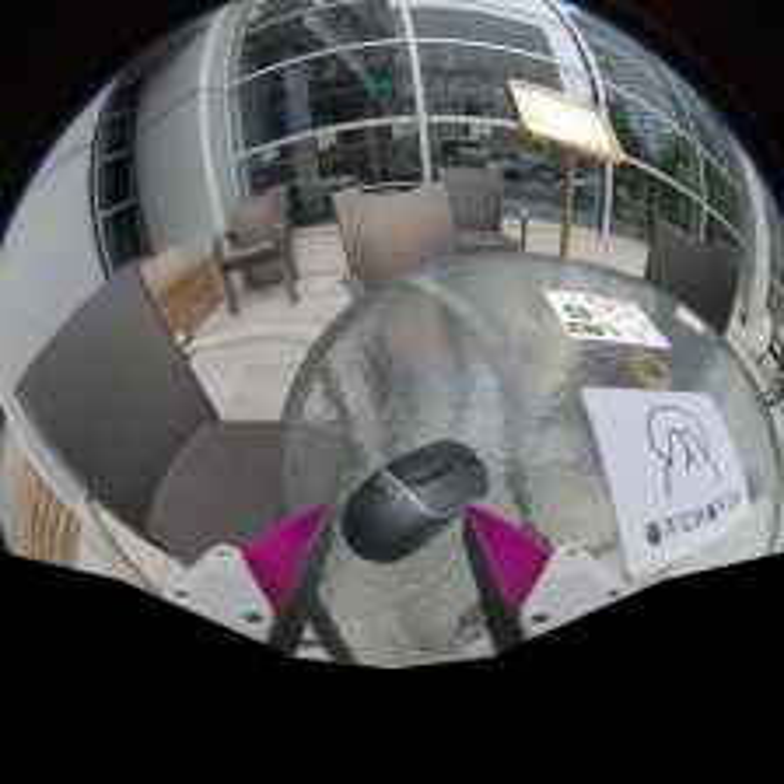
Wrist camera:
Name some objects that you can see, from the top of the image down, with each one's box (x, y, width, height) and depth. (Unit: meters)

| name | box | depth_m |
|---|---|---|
| brown wicker chair | [438, 168, 90, 88] | 1.939 |
| brown wicker chair | [332, 182, 126, 116] | 1.101 |
| brown wicker chair | [214, 186, 84, 132] | 2.237 |
| wooden bench | [150, 259, 74, 73] | 2.158 |
| sticker sheet | [546, 290, 122, 56] | 0.402 |

